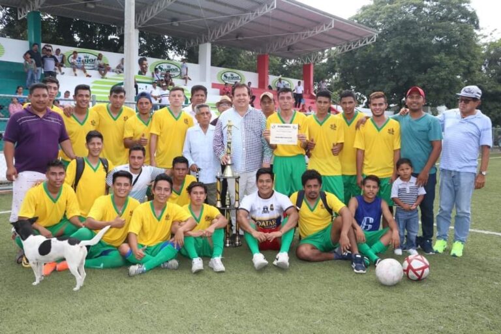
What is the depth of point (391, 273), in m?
3.697
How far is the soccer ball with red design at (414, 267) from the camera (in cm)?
384.6
